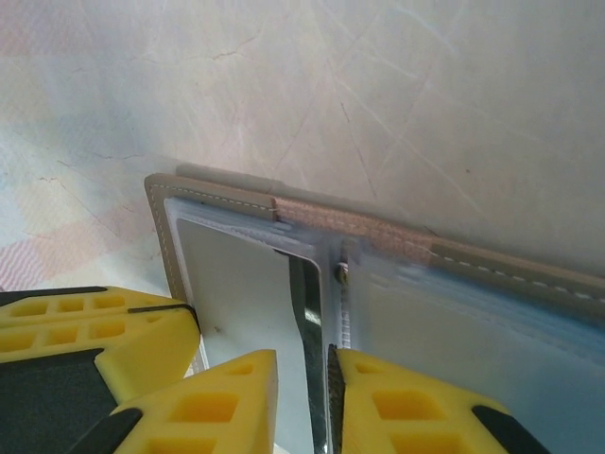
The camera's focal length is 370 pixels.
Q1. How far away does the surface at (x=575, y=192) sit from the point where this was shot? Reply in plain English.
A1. The photo places the surface at (x=575, y=192) at a depth of 6.0 cm.

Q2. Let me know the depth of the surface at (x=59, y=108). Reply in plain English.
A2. Relative to the camera, the surface at (x=59, y=108) sits at a depth of 16.8 cm.

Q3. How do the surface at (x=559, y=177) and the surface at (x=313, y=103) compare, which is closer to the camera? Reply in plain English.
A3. Measured from the camera, the closer of the surface at (x=559, y=177) and the surface at (x=313, y=103) is the surface at (x=559, y=177).

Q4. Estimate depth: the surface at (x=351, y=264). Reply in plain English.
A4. The photo places the surface at (x=351, y=264) at a depth of 8.8 cm.

